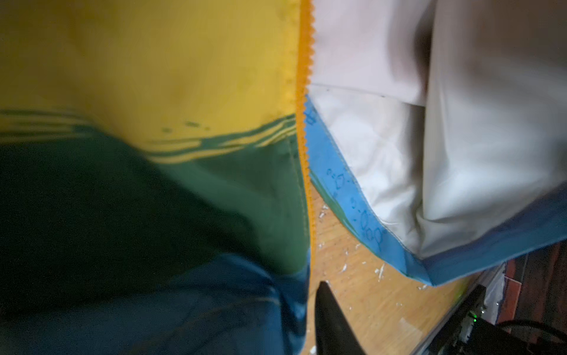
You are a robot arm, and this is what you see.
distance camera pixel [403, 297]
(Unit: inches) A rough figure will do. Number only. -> 7
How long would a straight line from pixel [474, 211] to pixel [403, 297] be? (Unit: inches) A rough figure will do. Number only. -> 4
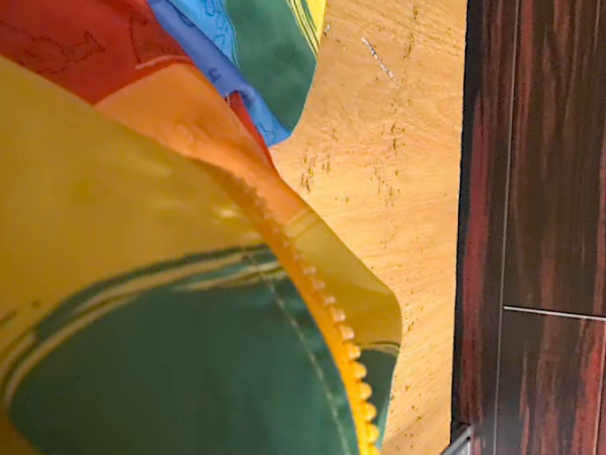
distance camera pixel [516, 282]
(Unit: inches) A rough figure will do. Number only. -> 26
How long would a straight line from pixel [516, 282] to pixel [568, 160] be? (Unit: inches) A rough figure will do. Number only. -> 5
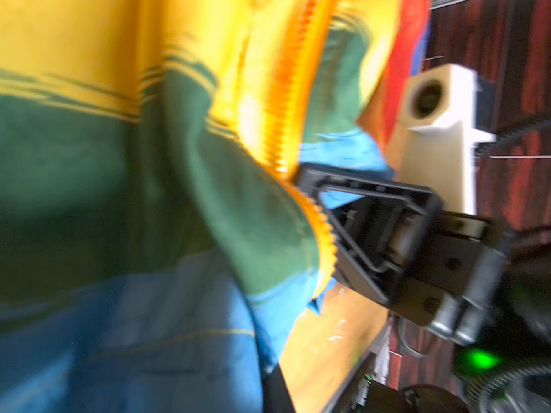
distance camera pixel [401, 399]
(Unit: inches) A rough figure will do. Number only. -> 14
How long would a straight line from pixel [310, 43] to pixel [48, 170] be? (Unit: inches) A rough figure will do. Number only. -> 4
